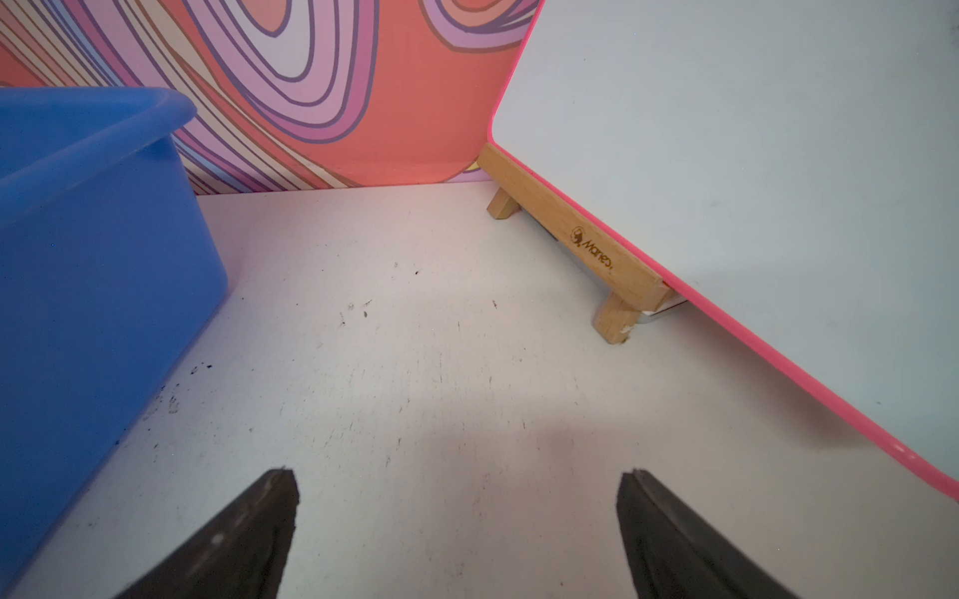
### Facing the lens head-on, would the basket located at column 93, row 233 be off to your left or right?
A) left
B) right
B)

### Which edge of the photo, right or left, is the basket located at column 93, row 233 farther from?
A) right
B) left
A)

